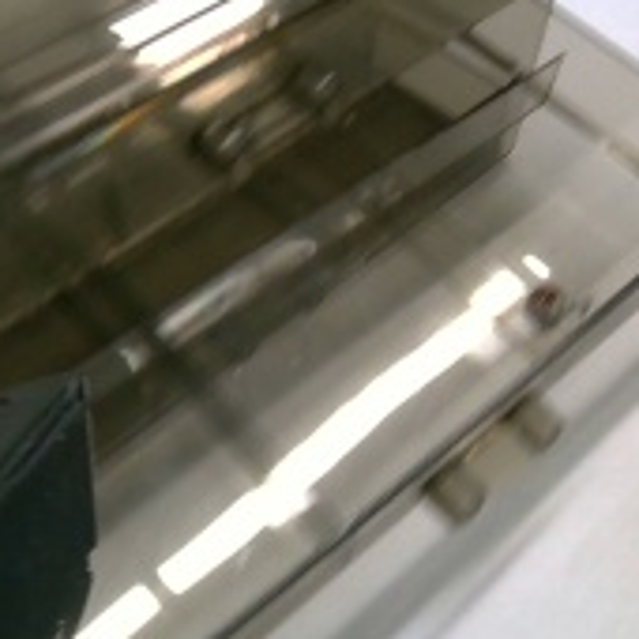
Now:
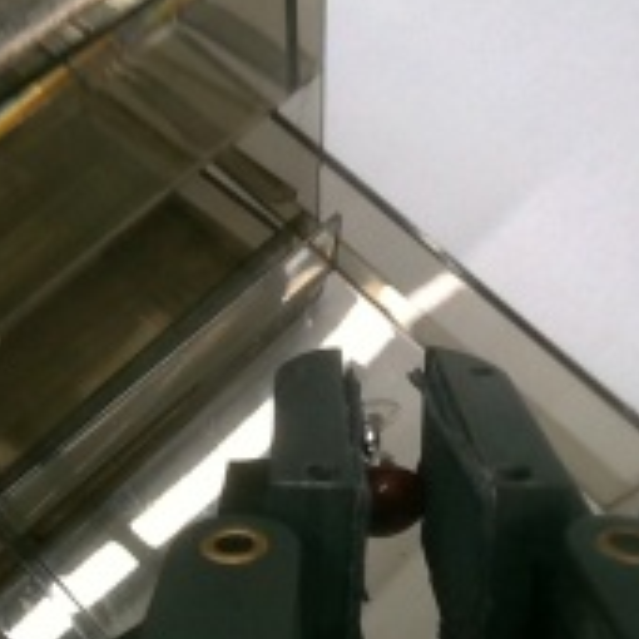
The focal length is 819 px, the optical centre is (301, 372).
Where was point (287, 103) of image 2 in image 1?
out of view
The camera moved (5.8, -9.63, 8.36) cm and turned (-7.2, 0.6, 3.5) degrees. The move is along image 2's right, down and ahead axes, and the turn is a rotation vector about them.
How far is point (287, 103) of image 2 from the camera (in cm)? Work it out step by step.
In image 1: out of view, so can't triangulate
Estimated depth: about 12.3 cm
